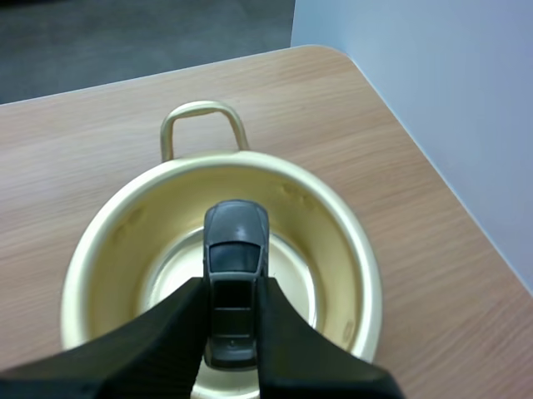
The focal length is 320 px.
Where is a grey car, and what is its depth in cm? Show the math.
Pixel: (236, 241)
Endpoints: (232, 369), (237, 200)
Size in the image = sqrt((237 - 232)^2 + (369 - 200)^2) = 169 px
Actual size: about 6.3 cm
Depth = focal length * actual size / size in the image = 320 * 6.3 / 169 = 11.9 cm
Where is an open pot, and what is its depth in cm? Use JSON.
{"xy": [350, 266], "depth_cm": 18.0}
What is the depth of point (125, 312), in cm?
19.5
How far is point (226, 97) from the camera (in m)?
0.332
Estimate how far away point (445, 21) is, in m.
0.248
